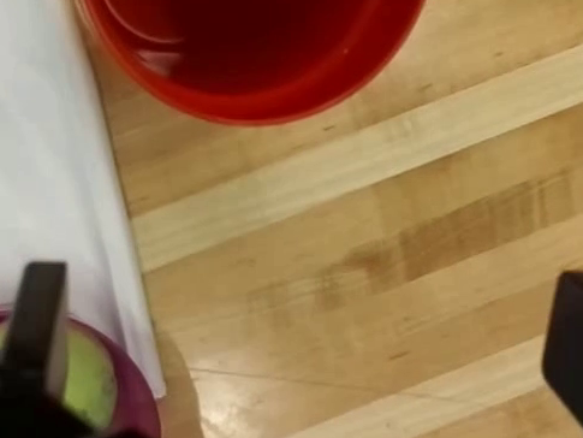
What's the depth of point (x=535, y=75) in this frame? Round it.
around 43 centimeters

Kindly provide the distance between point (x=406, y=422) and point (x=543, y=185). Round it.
around 13 centimeters

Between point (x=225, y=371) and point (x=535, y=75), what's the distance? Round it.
around 20 centimeters

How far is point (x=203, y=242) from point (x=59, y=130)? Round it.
around 9 centimeters

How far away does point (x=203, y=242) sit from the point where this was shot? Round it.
around 41 centimeters

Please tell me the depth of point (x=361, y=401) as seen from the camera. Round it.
around 45 centimeters

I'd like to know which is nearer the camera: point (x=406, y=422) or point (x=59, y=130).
point (x=59, y=130)

